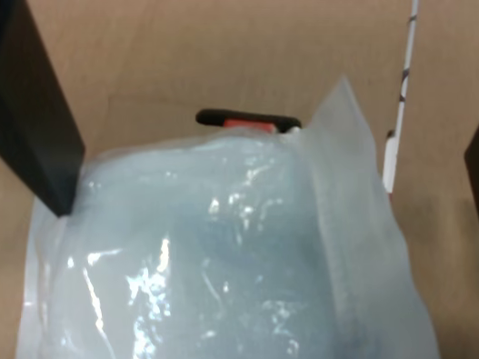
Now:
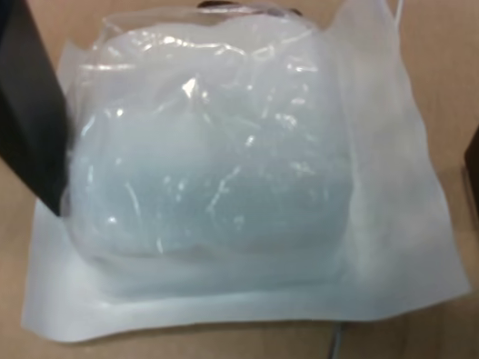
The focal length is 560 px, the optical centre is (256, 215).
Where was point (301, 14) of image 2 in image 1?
[301, 121]
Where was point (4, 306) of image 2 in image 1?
out of view
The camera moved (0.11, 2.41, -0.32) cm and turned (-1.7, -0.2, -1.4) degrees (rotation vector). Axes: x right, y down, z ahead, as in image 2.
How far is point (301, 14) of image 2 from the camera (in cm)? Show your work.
Match in image 1: (301, 121)
Lens distortion: small
With the camera's turn undone = (301, 121) rotated by (1.7, 0.2, 1.4) degrees = (306, 105)
Disparity in y = 105 - 14 = 91 px
Pixels from centre = 105 - 215 = -110 px
Depth = (focal length × move down - pixels from centre × move ahead) / disparity = (560 × 2.41 - (-110) × (-0.32)) / 91 = (1349.6 - 35.2) / 91 = 1314.4 / 91 = 14.4 cm
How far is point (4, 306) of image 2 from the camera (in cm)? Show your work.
Match in image 1: out of view, so can't triangulate
Estimated depth ≈ 11.7 cm
